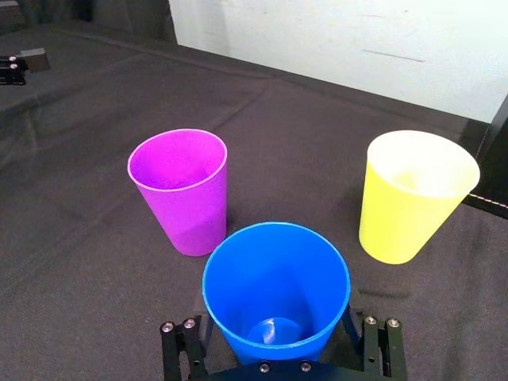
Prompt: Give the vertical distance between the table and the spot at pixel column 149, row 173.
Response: ~6.4 cm

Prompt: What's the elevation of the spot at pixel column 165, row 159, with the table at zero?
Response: ~6.4 cm

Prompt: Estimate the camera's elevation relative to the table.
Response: ~20.5 cm

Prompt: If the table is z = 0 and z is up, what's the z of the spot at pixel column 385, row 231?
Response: ~3.8 cm

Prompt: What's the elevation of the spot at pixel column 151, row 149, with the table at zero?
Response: ~7.6 cm

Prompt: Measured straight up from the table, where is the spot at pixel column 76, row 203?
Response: ~0.0 cm

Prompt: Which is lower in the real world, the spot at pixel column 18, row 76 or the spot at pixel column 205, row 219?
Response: The spot at pixel column 205, row 219

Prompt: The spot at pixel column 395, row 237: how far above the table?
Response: ~3.6 cm

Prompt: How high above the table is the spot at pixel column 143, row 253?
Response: ~0.0 cm

